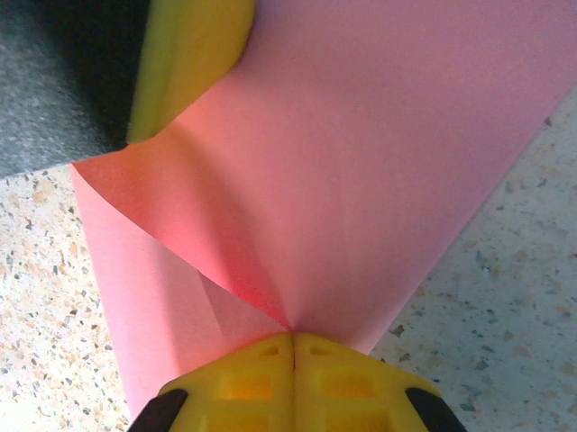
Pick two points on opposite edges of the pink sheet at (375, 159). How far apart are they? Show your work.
Real span: about 12.3 cm
Opposite edges: (87, 235), (545, 115)
Span in pixels = sqrt((545 - 87)^2 + (235 - 115)^2) = 473 px
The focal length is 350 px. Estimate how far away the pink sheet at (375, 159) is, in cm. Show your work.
Distance = focal length * real span / span in pixels = 350 * 12.3 / 473 = 9.1 cm
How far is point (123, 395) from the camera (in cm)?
11.8
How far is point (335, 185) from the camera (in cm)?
8.4
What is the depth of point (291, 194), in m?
0.09
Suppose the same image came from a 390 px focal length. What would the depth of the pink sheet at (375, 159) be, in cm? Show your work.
Distance = focal length * real span / span in pixels = 390 * 12.3 / 473 = 10.1 cm
